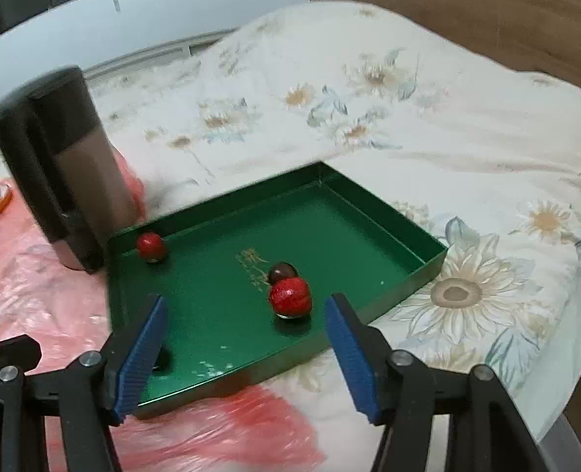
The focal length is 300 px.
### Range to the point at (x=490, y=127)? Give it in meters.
0.421 m.

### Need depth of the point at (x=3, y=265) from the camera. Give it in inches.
Looks like 11.8 in.

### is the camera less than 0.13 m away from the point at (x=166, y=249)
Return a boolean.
false

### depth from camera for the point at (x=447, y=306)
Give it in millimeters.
The camera is 241 mm from the point at (x=447, y=306).

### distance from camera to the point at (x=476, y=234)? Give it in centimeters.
Its depth is about 29.7 cm.

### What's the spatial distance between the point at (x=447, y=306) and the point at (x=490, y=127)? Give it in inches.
approx 14.7 in

